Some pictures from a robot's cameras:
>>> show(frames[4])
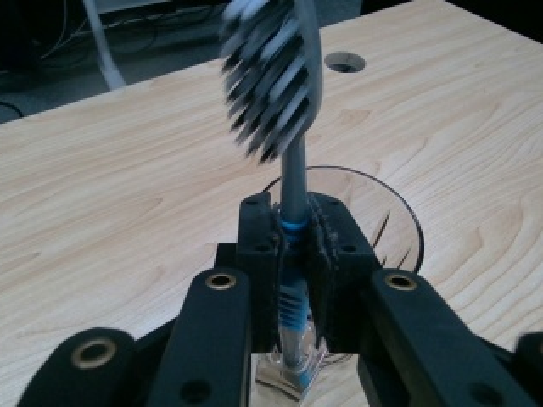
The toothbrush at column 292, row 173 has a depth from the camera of 90 millimeters.
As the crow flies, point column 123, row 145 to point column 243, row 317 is 318 millimeters.
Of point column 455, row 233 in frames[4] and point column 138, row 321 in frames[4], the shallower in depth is point column 138, row 321 in frames[4].
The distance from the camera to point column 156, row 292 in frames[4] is 249 millimeters.
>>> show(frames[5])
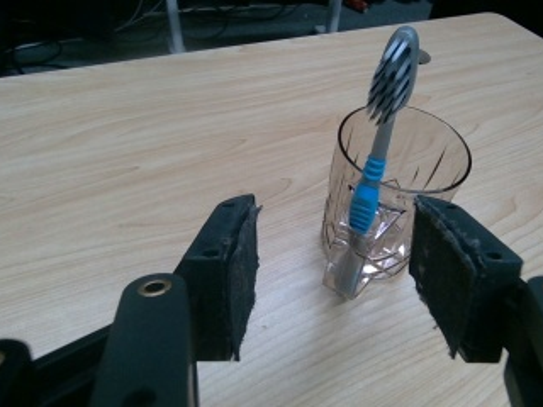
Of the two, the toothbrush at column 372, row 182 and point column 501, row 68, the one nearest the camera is the toothbrush at column 372, row 182.
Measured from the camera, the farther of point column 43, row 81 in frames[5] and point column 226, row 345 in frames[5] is point column 43, row 81 in frames[5].
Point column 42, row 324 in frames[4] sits 230 millimeters from the camera.
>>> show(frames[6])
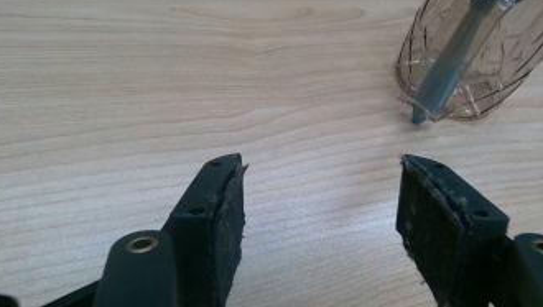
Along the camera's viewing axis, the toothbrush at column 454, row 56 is 158 millimeters out.
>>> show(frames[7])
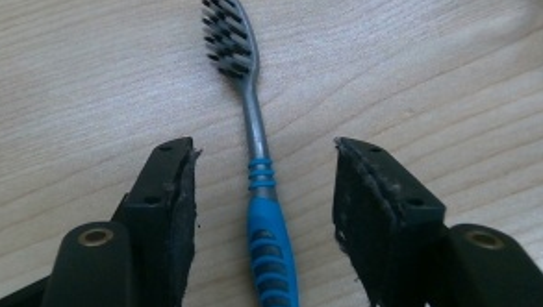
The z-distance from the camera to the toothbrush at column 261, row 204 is 120 millimeters.
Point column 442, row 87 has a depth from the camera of 138 millimeters.
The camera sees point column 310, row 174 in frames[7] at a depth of 132 millimeters.
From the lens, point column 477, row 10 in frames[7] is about 142 millimeters away.
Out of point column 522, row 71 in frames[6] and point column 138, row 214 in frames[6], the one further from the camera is point column 522, row 71 in frames[6].
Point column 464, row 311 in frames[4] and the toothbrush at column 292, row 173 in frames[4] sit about 219 millimeters from each other.
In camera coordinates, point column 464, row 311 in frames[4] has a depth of 252 millimeters.
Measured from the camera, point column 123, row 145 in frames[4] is 340 millimeters away.
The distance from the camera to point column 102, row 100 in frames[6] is 186 millimeters.
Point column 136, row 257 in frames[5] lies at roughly 268 millimeters from the camera.
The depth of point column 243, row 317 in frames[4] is 63 millimeters.
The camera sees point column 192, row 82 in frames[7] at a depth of 135 millimeters.
